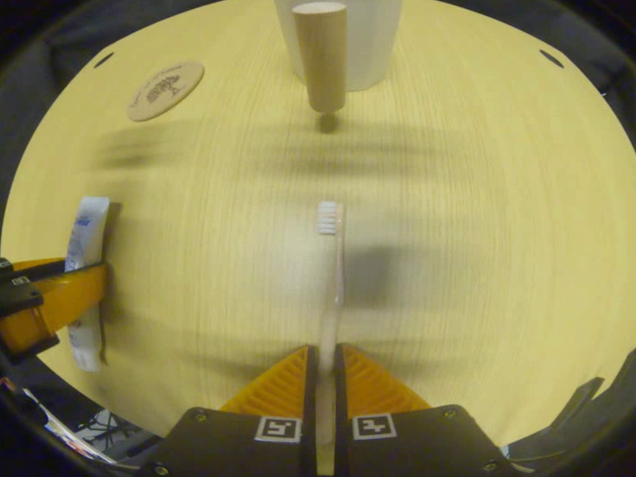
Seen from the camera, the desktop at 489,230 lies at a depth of 13.9 cm.
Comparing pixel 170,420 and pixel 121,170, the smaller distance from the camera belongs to pixel 170,420.
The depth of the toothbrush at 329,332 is 13.8 cm.
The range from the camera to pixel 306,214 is 15.0 cm.
